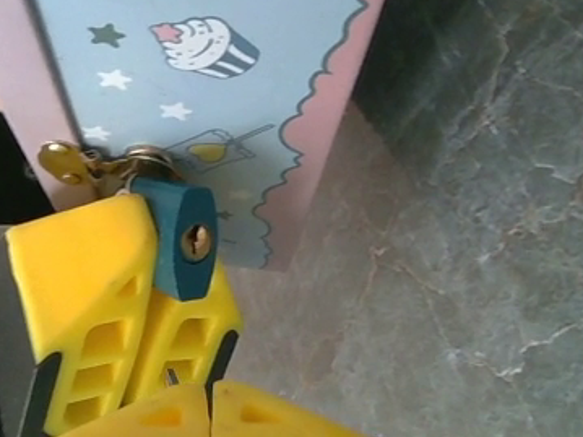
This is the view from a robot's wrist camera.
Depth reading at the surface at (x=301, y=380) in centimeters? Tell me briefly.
Roughly 35.1 centimetres from the viewpoint.

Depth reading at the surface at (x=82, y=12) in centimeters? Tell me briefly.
Roughly 10.4 centimetres from the viewpoint.

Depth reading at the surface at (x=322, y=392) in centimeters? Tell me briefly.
Roughly 32.1 centimetres from the viewpoint.

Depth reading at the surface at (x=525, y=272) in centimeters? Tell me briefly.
Roughly 17.2 centimetres from the viewpoint.

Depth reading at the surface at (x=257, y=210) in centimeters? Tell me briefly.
Roughly 16.9 centimetres from the viewpoint.

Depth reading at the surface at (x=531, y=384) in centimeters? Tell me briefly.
Roughly 17.7 centimetres from the viewpoint.

